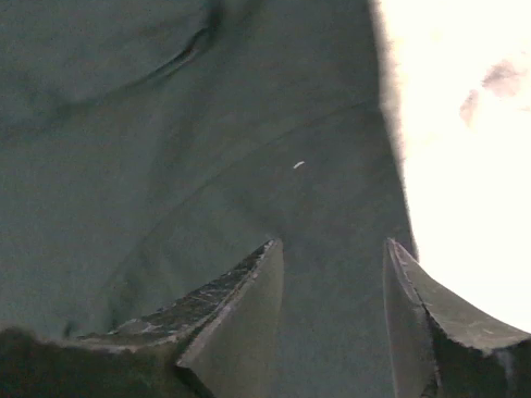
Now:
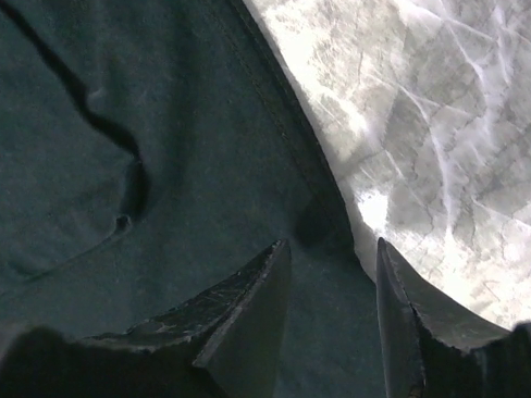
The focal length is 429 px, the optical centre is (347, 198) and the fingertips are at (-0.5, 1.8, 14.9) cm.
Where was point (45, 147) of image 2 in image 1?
out of view
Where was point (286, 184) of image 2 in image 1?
[341, 42]
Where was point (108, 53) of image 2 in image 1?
out of view
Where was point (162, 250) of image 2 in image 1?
[211, 88]
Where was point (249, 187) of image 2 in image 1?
[307, 40]
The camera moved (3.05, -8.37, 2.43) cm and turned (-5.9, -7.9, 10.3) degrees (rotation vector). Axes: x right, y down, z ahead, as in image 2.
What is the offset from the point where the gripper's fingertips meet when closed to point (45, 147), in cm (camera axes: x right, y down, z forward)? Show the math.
Same point in image 1: out of view, so can't triangulate
Depth by eye ≈ 16.4 cm
Right of the camera ≈ -11.7 cm
Down from the camera ≈ -2.0 cm
Offset = (right, down, depth) − fingertips = (-11.7, -2.0, 16.4) − (-0.5, 1.8, 14.9) = (-11.2, -3.8, 1.5) cm
Would the fingertips close on that exact spot? no
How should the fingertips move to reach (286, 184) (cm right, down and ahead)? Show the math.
Same point in image 1: (341, 42)
Lens distortion: small
Corrected for the turn = (341, 42) rotated by (5.9, 7.9, -10.3) degrees = (368, -12)
Shift in y = -12 − 184 = -196 px
Pixels from centre = -12 − 198 = -210 px
Depth = (focal length × move down − pixels from centre × move ahead) ÷ shift = (429 × (-8.37) − (-210) × 2.43) ÷ (-196) = (-3590.73 − (-510.3)) ÷ (-196) = -3080.43 ÷ (-196) = 15.7 cm
Right of the camera = (x − centre x) × depth ÷ focal length = (286 − 347) × 15.7 ÷ 429 = -2.2 cm
Down from the camera = (y − centre y) × depth ÷ focal length = (184 − 198) × 15.7 ÷ 429 = -0.5 cm
Offset = (right, down, depth) − fingertips = (-2.2, -0.5, 15.7) − (-0.5, 1.8, 14.9) = (-1.7, -2.3, 0.8) cm
Would the fingertips close on that exact spot? no
